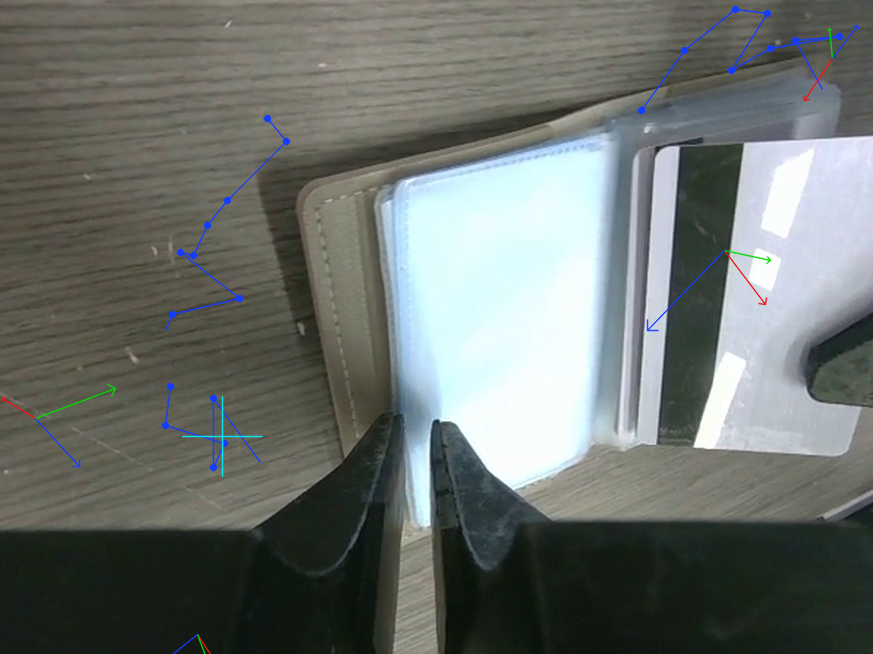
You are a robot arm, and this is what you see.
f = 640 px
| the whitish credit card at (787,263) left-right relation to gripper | right |
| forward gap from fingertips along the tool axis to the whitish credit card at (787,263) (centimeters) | 2.8 |
